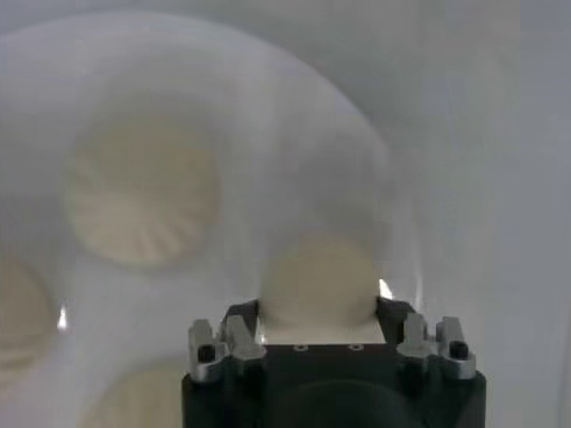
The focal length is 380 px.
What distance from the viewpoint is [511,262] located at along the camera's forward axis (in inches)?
12.11

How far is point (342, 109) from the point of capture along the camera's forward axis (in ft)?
0.782

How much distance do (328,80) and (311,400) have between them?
179 mm

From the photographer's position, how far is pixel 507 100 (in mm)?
300

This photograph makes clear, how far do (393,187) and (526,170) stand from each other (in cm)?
14.1

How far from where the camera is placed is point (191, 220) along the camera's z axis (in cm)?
23.4

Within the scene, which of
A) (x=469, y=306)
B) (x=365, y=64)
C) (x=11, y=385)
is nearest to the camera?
(x=11, y=385)

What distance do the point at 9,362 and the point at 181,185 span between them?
13.2cm

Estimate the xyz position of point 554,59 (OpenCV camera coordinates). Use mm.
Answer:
(226, -129, 311)

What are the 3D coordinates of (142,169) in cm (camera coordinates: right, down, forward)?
(-8.2, -2.6, 22.4)

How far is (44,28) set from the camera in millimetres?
191

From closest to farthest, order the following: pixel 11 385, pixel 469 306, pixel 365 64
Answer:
pixel 11 385, pixel 365 64, pixel 469 306

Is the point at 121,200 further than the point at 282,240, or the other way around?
the point at 282,240

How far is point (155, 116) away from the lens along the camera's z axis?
8.74 inches

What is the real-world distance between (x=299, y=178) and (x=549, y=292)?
0.251 m

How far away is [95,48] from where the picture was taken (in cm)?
20.1

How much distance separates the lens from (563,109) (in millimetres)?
316

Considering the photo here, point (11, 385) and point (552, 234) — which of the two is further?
point (552, 234)

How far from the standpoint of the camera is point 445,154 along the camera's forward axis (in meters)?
0.286

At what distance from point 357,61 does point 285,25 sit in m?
0.054

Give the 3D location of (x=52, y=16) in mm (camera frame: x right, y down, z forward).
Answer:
(-126, -107, 214)

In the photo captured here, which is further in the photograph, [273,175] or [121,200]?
[273,175]

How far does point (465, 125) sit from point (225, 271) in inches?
8.31
